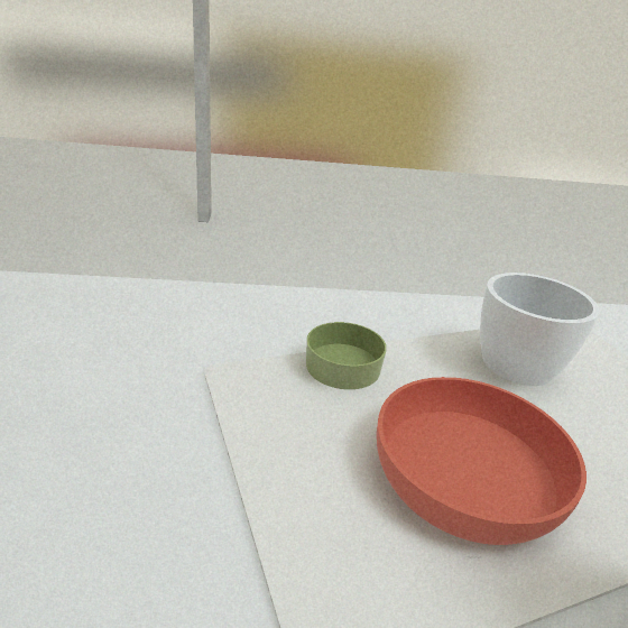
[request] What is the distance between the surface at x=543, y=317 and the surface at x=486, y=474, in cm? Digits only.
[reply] 11.5
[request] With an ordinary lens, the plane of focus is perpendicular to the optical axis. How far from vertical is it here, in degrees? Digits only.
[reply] 29
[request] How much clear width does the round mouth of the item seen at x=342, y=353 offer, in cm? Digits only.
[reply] 5.5
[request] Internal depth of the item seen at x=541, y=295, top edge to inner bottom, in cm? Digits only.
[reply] 5.8
